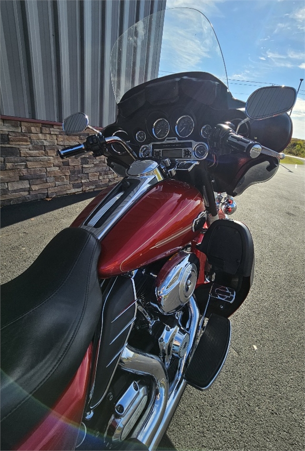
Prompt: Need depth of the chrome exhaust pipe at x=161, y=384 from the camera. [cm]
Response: About 94.4 cm.

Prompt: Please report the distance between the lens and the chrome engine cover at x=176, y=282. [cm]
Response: About 98.5 cm.

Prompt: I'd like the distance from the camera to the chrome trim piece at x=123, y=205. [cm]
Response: About 95.5 cm.

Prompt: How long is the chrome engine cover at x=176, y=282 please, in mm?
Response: About 214 mm.

